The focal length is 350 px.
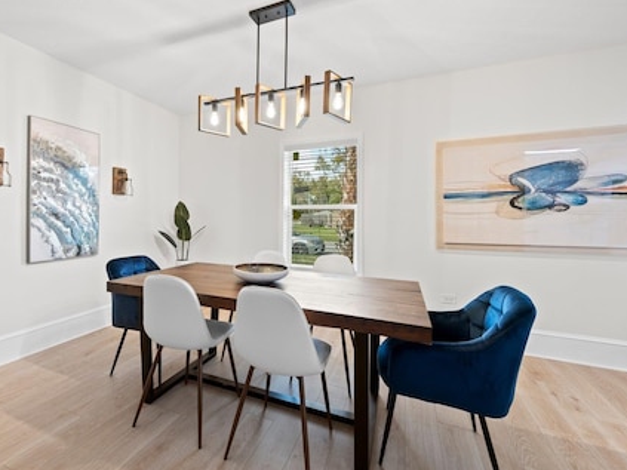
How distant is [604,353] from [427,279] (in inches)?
52.7

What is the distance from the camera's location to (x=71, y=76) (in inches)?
111

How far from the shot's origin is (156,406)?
2.05 metres

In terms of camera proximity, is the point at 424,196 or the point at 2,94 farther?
the point at 424,196

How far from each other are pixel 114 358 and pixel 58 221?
129 cm

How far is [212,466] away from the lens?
163cm

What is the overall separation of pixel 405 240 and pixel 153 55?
9.27 feet

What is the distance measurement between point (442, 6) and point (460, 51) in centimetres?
75

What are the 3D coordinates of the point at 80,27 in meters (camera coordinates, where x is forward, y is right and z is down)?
(2.22, -1.67, -1.49)

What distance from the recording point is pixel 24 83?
96.2 inches

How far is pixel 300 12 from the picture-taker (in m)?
2.19

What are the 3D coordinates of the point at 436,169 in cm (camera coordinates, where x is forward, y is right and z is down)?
(338, 111, -62)

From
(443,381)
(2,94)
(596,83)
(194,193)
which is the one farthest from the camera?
(194,193)

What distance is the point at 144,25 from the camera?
225 cm

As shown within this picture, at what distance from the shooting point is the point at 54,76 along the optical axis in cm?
268

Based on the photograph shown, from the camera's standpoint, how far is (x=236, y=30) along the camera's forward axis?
237cm

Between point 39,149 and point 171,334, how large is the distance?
83.5 inches

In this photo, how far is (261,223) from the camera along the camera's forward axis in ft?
13.3

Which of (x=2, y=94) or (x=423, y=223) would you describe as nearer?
(x=2, y=94)

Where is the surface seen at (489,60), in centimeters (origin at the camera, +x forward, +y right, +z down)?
(308, 146, -149)

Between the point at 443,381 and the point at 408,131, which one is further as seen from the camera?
the point at 408,131

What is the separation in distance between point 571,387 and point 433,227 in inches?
58.4

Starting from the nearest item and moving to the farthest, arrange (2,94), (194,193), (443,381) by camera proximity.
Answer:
(443,381)
(2,94)
(194,193)
